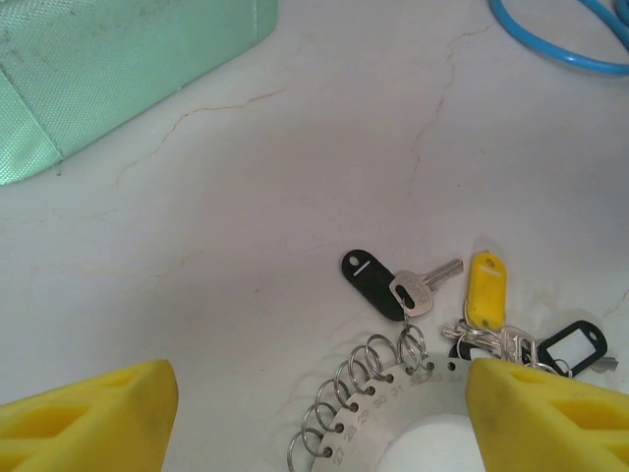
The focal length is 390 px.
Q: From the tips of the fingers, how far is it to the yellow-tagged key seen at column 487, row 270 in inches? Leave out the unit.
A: 6.6
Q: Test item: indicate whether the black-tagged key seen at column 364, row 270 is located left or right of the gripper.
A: right
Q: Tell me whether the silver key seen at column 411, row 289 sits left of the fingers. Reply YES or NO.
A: NO
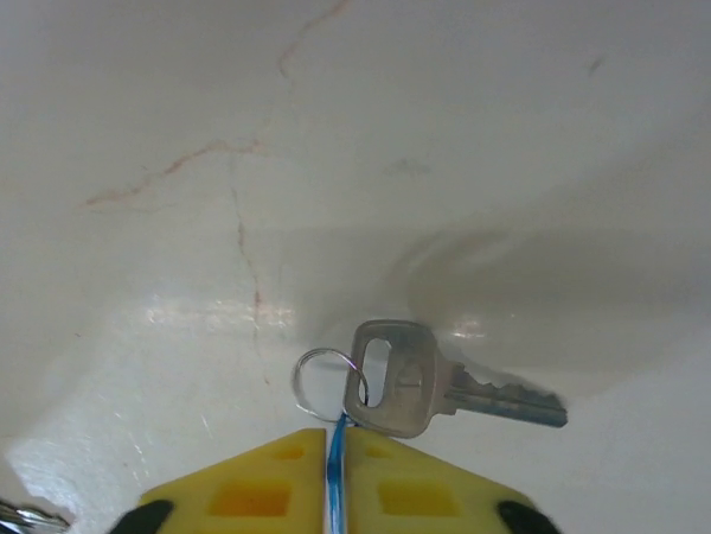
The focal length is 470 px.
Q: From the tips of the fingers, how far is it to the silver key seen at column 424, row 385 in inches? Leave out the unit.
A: 1.1
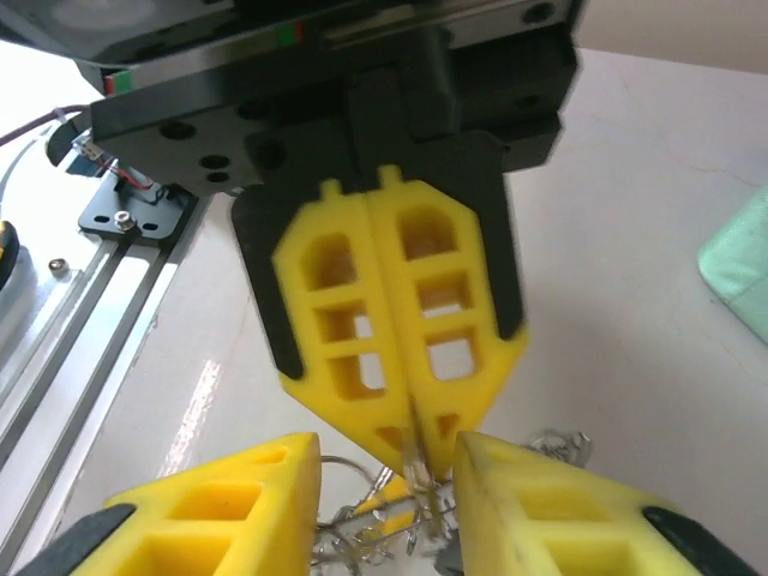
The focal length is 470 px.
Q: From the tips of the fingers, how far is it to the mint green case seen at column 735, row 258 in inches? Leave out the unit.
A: 12.9
